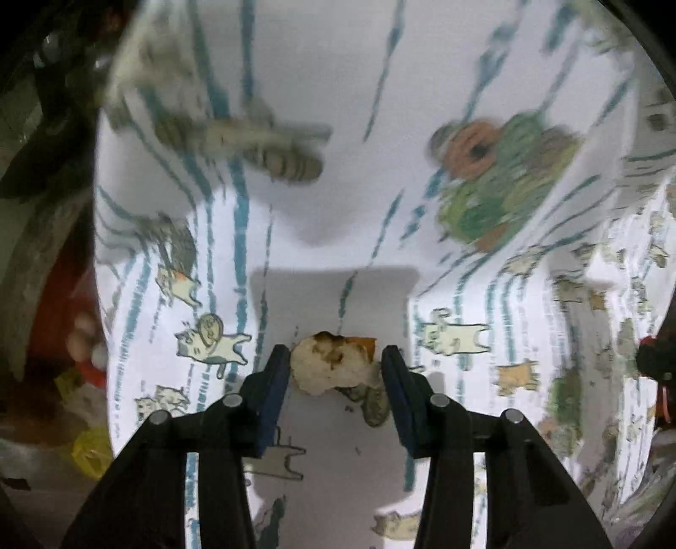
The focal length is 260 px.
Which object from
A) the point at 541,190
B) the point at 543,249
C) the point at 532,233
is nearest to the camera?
the point at 541,190

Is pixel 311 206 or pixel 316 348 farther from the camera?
pixel 316 348

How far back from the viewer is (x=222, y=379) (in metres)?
0.14

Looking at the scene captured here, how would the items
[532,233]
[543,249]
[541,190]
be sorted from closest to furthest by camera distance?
[541,190] → [532,233] → [543,249]

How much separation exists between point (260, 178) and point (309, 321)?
0.291 feet

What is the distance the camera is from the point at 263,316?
148 mm

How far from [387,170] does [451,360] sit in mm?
120

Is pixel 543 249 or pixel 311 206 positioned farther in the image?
pixel 543 249

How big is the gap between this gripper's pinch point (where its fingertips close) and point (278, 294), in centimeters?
4.5

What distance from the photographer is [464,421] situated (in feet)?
0.21

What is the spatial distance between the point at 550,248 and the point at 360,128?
149 mm

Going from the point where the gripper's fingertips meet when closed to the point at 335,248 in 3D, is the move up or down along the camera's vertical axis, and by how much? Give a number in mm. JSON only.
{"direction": "up", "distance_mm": 53}

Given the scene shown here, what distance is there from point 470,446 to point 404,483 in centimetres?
9.0

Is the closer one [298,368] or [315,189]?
[315,189]

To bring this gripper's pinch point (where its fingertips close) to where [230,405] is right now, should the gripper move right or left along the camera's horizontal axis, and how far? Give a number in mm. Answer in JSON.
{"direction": "left", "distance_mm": 34}

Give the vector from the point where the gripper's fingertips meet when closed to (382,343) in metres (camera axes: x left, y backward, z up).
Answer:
(-0.028, -0.019, 0.000)

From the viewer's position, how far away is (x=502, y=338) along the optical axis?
0.497ft

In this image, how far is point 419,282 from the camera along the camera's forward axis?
13.9cm

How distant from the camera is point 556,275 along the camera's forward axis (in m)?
0.15

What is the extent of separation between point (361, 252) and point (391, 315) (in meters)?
0.05

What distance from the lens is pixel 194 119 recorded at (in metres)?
0.05

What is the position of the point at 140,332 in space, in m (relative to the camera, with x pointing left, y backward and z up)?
(0.127, -0.131, -0.031)

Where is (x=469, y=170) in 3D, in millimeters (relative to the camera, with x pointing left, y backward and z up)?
(-47, -77, 40)

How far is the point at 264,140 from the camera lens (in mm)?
66

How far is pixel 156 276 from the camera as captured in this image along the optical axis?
136 mm

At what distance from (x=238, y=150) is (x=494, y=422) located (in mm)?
124

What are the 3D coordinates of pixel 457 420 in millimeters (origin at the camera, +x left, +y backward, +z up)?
(-38, -66, -42)
